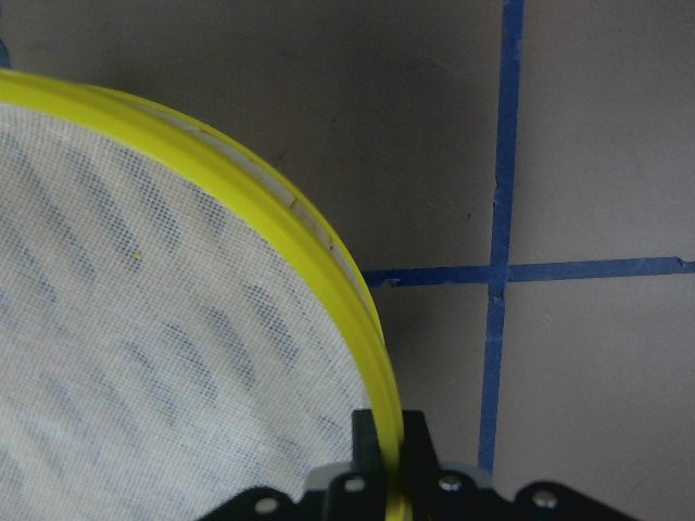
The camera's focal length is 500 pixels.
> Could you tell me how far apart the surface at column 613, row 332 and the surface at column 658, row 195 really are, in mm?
80 mm
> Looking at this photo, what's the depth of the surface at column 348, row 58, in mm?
236 mm
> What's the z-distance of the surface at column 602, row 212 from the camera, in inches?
10.5 in
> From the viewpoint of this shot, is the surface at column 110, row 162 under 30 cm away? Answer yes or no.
yes
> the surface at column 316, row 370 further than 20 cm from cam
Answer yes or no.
no
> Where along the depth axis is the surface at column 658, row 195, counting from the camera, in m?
0.266 m
